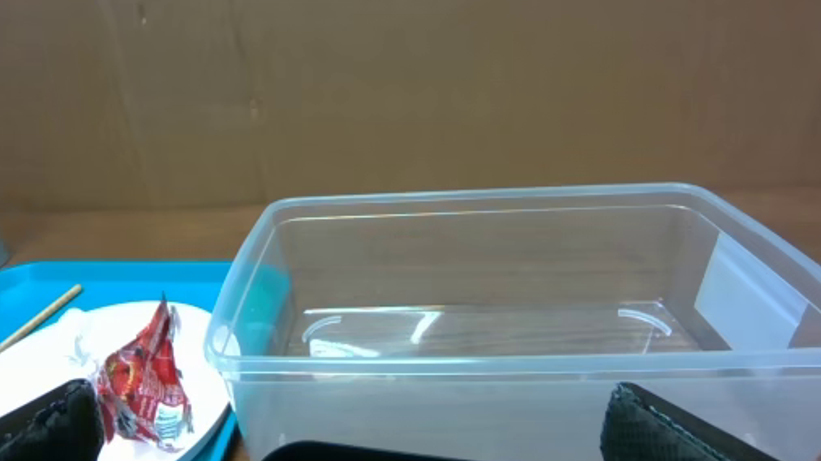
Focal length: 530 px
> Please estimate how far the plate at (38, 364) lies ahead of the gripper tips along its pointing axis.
Estimated 22.5 cm.
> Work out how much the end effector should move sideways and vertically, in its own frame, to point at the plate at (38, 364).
The gripper should go 22.6 cm left and 18.2 cm down.
